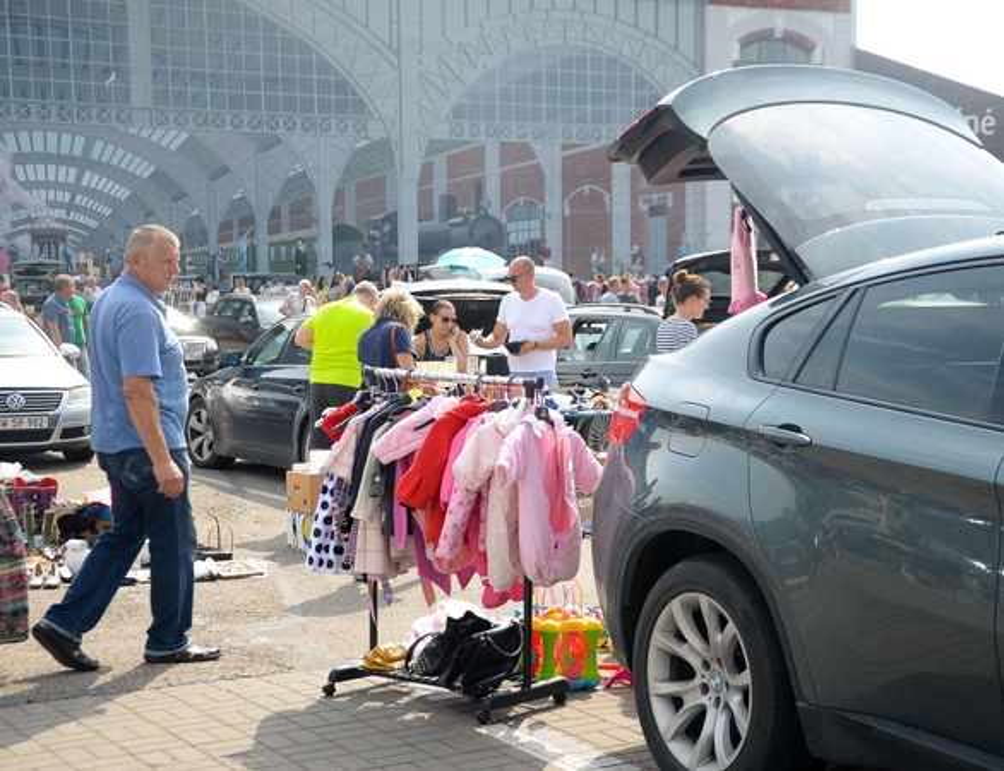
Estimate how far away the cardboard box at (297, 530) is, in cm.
987.5
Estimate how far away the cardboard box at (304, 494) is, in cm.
954.7
